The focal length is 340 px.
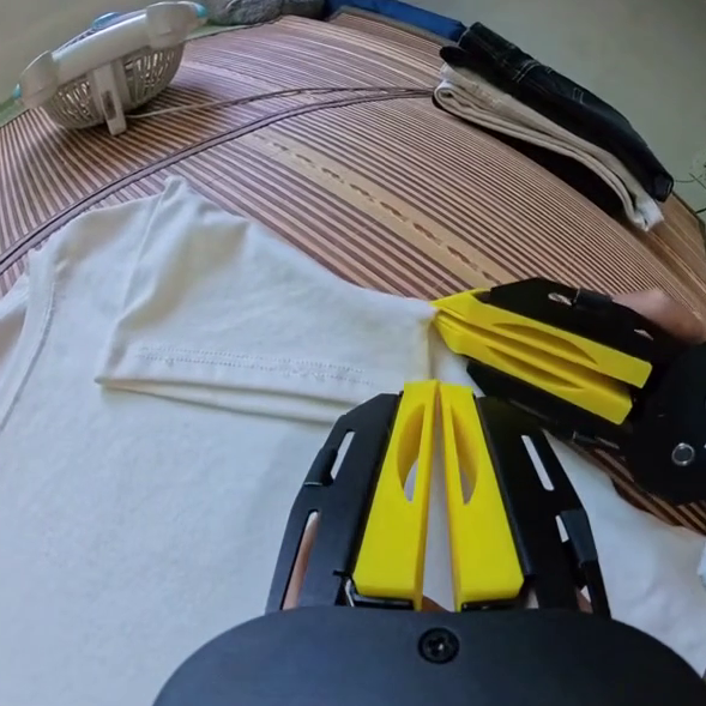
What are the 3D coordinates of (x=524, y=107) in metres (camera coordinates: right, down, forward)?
(0.333, -0.547, 0.562)

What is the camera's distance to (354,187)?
1.442 ft

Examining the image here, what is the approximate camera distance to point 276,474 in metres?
0.239

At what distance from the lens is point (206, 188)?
40.7 centimetres

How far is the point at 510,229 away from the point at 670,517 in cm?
46.0

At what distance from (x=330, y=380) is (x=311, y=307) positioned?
76 millimetres

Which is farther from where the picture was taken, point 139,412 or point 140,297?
point 140,297

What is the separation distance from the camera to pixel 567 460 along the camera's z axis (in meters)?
0.279

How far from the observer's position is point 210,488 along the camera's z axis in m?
0.227

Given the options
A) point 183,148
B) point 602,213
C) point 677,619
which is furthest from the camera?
point 602,213

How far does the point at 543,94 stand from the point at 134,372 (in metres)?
0.828

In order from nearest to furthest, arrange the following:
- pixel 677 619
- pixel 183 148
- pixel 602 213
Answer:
pixel 677 619 < pixel 183 148 < pixel 602 213

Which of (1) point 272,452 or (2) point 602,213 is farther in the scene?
(2) point 602,213

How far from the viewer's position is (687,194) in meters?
1.011

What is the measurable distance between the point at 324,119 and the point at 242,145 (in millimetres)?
173

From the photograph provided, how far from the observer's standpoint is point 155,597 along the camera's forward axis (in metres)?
0.179

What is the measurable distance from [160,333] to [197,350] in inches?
1.66

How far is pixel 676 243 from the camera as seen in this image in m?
0.661

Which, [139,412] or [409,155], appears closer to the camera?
[139,412]

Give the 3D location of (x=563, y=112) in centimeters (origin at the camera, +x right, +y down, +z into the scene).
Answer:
(40.7, -53.1, 52.1)

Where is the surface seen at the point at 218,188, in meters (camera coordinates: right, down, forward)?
(-0.182, -0.213, 0.408)

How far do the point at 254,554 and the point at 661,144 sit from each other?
205.1 cm

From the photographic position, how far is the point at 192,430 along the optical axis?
0.246m
